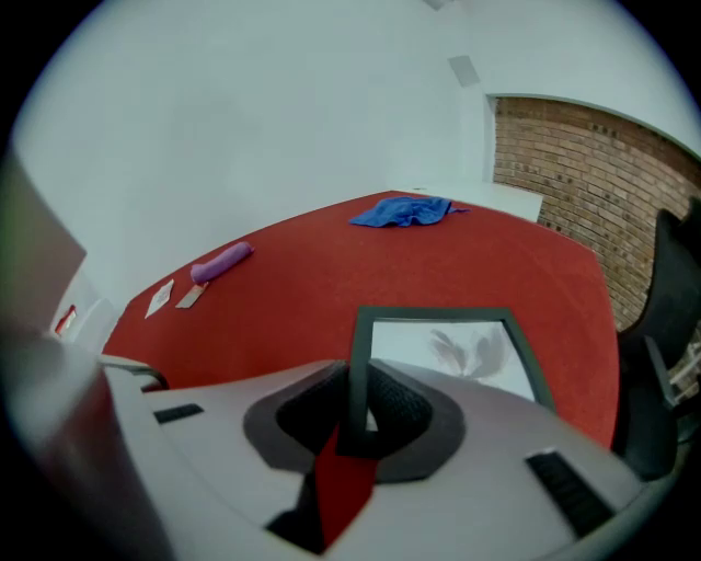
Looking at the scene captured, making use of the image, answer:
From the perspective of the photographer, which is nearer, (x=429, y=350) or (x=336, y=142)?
(x=429, y=350)

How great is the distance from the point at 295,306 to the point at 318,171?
54.9 cm

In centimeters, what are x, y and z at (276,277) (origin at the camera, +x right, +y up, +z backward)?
(-12.8, 0.2, -25.6)

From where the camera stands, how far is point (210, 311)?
0.693 feet

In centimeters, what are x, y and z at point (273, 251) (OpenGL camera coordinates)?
(-18.1, 6.1, -34.4)

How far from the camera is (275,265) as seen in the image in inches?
11.39

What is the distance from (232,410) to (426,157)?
43.48 inches

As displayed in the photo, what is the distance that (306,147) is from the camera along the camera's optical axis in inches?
18.65

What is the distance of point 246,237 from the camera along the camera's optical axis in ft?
1.567

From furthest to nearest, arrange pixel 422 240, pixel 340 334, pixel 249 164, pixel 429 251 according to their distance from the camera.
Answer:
1. pixel 249 164
2. pixel 422 240
3. pixel 429 251
4. pixel 340 334

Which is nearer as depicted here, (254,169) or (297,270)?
(297,270)

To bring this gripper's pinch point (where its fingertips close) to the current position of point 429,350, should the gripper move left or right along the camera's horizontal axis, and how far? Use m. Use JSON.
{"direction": "right", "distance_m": 0.068}

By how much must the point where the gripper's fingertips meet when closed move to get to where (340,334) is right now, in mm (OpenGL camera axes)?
(-8, -2, -51)

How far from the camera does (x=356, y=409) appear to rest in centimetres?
10.2

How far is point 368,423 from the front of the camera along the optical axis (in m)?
0.097

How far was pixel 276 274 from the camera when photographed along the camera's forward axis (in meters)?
0.265

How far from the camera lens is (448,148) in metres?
0.806

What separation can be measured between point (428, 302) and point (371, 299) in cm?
6.4

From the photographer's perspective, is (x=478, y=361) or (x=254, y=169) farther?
(x=254, y=169)

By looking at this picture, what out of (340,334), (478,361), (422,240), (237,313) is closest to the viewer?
(478,361)

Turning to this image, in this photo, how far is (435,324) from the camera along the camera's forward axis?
13.4 centimetres

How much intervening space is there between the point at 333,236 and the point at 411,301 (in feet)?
0.802

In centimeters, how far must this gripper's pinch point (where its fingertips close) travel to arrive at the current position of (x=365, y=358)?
2.3

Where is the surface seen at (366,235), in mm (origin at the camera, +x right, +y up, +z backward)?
(24, 91, -338)

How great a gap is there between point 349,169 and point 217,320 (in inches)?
26.12

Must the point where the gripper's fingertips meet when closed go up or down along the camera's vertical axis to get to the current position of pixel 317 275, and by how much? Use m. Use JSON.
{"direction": "up", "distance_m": 0.058}

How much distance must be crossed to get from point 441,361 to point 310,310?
0.475ft
